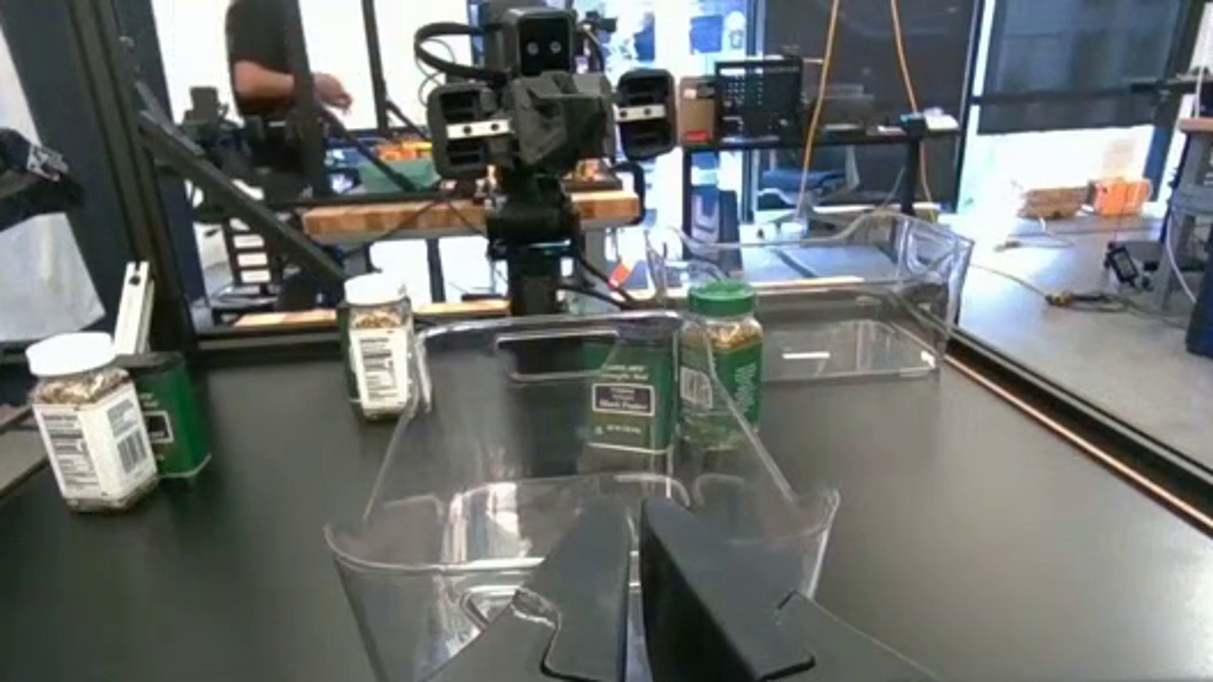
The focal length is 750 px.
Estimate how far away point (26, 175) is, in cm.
53.7
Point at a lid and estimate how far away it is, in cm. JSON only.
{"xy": [70, 354], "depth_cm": 37.6}
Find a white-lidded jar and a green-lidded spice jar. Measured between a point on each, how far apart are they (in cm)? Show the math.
White-lidded jar: at (86, 400), depth ≈ 37.4 cm
Green-lidded spice jar: at (157, 368), depth ≈ 40.7 cm
Gap in the image plane ≈ 2.5 cm
Depth gap = 40.7 − 37.4 = 3.3 cm
Distance = √(gap in the image plane² + depth gap²) = √(2.5² + 3.3²) = 4.1 cm
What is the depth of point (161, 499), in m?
0.45
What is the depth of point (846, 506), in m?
0.40
